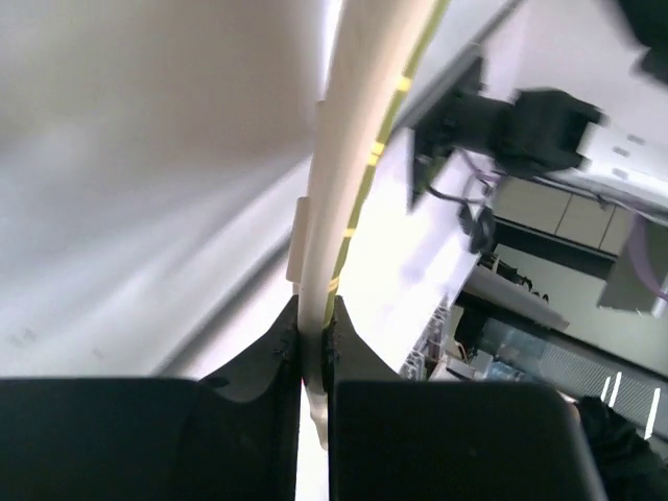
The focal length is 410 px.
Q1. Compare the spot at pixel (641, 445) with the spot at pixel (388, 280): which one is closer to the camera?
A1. the spot at pixel (388, 280)

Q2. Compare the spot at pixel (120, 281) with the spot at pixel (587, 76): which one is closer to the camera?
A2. the spot at pixel (120, 281)

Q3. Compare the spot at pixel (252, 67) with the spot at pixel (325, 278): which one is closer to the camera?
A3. the spot at pixel (325, 278)

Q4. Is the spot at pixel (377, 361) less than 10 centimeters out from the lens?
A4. yes

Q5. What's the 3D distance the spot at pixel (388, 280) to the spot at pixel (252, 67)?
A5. 38.0 centimeters

